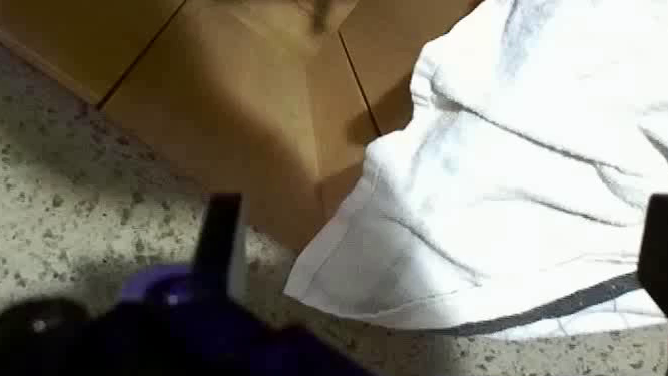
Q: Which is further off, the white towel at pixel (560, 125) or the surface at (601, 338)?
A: surface at (601, 338)
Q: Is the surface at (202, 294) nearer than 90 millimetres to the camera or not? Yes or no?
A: no
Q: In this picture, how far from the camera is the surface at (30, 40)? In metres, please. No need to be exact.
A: 0.47
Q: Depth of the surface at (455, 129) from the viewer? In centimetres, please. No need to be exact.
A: 45
